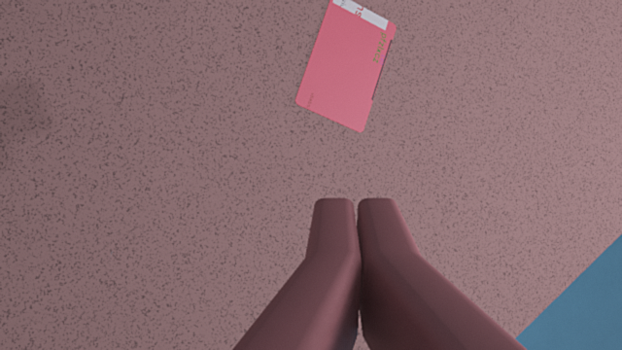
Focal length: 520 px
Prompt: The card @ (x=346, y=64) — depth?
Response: Roughly 365 millimetres.

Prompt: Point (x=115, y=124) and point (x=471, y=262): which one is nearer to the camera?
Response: Point (x=115, y=124).

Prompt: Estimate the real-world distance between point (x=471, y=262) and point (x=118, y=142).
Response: Roughly 266 millimetres.

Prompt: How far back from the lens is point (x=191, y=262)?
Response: Roughly 320 millimetres.

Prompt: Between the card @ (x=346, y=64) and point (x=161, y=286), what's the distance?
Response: Roughly 191 millimetres.

